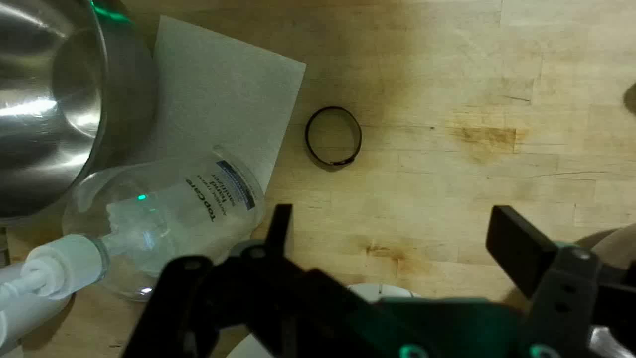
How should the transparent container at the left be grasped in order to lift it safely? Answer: Gently, around its body
I'm trying to figure out if the spot at <214, 198> or the spot at <516, 241> is closer to the camera. Which? Use a full sentence. Answer: Checking the spot at <214, 198> against the spot at <516, 241>, the one with less depth is the spot at <516, 241>.
How far into the scene is the pump sanitizer bottle at <169, 219>, counting from the camera (metres)? Use a full sentence. Answer: The pump sanitizer bottle at <169, 219> has a depth from the camera of 0.251 meters.
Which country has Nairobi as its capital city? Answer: Kenya
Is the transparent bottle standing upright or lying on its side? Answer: Lying on its side
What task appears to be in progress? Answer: The gripper appears to be positioned over a work surface with its jaws open, possibly to pick up an object.
